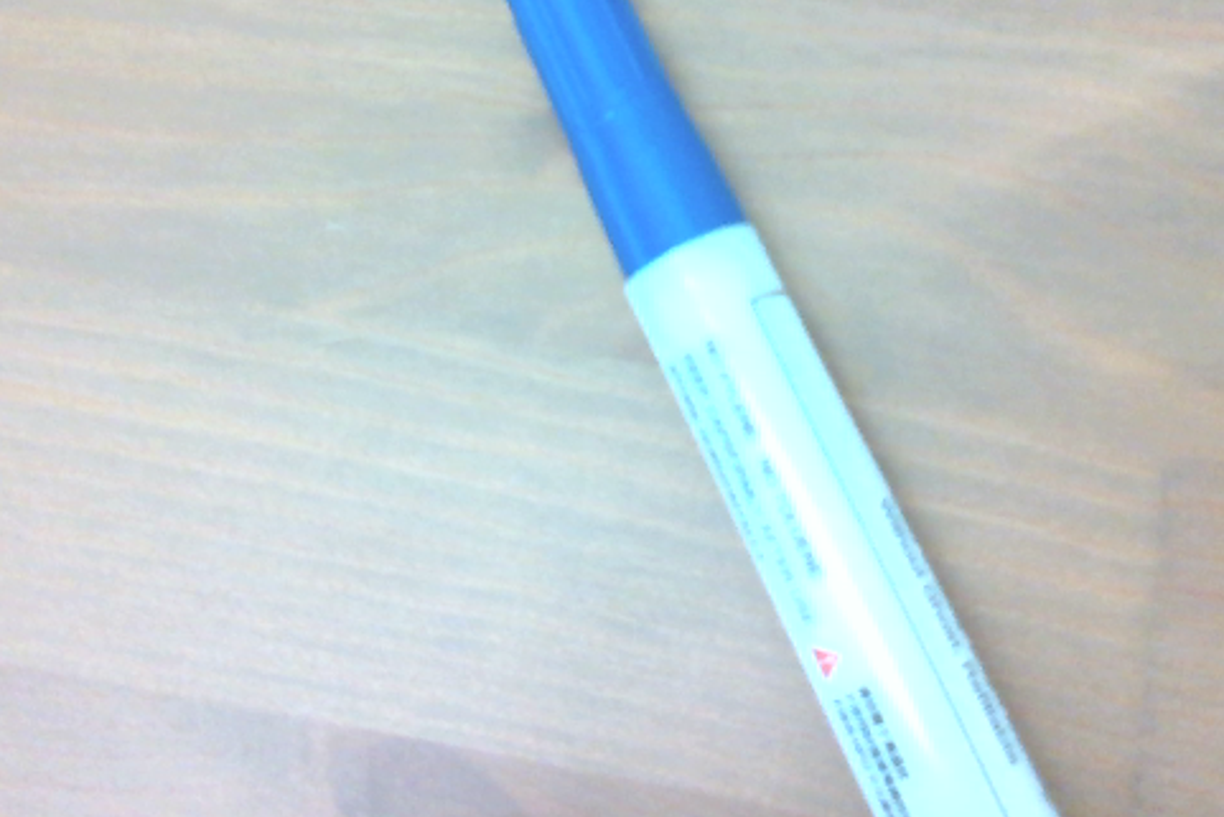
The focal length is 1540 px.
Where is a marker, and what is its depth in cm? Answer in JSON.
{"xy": [935, 757], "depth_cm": 15.3}
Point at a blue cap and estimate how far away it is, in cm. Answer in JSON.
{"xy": [660, 192], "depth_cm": 16.8}
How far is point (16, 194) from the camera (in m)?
0.192
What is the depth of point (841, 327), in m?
0.178
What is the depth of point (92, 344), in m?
0.187
